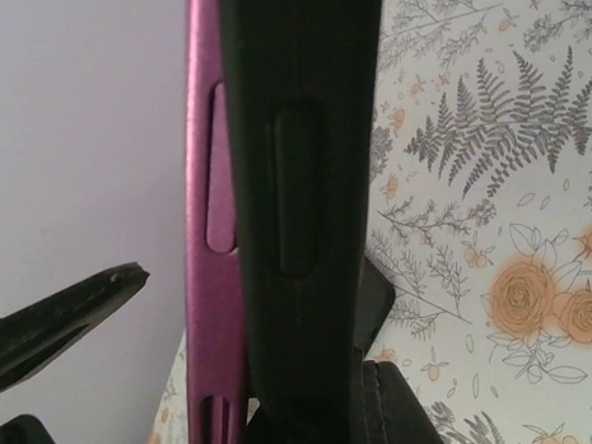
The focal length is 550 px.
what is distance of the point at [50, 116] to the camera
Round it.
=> 0.66 metres
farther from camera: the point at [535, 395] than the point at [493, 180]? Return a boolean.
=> False
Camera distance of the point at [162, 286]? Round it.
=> 0.76 metres
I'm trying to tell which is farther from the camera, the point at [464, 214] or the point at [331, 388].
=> The point at [464, 214]
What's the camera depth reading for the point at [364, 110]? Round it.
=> 0.05 metres
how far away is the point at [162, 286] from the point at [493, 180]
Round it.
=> 0.54 metres
